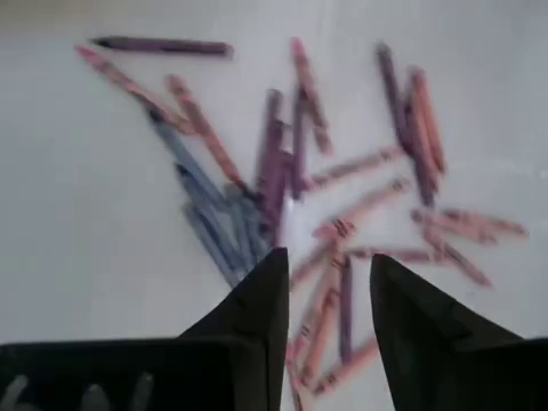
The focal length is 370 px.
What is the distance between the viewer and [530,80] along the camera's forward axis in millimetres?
337

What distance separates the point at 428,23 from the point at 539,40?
0.122 m

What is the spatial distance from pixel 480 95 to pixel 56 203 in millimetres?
363

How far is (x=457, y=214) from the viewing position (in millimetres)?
321

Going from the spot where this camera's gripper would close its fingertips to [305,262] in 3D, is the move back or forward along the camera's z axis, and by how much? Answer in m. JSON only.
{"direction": "forward", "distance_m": 0.190}

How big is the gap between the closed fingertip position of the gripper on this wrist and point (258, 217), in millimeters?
182

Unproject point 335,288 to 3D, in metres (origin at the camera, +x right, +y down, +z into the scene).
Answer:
(0.051, 0.069, 0.304)

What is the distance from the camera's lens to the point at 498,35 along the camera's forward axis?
1.086 ft

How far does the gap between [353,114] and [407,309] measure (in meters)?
0.252

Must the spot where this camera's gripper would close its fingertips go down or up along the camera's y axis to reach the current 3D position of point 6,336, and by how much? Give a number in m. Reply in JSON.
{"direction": "down", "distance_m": 0.071}

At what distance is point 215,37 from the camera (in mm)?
282

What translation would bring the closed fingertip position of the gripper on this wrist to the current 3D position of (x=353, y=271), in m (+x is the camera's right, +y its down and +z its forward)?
(0.050, 0.036, 0.199)

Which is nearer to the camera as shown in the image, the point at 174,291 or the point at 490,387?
the point at 490,387

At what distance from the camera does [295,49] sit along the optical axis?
0.294m

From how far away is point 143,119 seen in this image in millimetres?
275

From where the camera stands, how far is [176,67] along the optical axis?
0.278 m

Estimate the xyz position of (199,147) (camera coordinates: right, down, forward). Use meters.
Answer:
(-0.056, -0.044, 0.281)

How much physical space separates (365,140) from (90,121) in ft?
0.694

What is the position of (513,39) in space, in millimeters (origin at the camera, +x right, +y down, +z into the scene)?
(227, -158, 334)

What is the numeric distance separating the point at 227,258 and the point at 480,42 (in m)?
0.299

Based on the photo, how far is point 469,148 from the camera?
324mm

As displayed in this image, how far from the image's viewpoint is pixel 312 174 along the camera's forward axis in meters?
0.297

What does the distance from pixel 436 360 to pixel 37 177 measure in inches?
11.10
